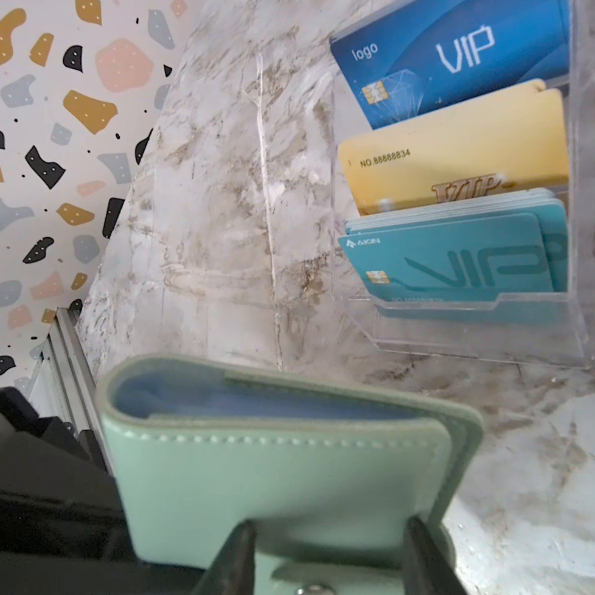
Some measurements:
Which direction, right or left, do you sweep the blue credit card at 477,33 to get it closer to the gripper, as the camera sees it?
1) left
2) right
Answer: 1) left
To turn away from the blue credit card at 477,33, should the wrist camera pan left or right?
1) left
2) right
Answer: 1) left
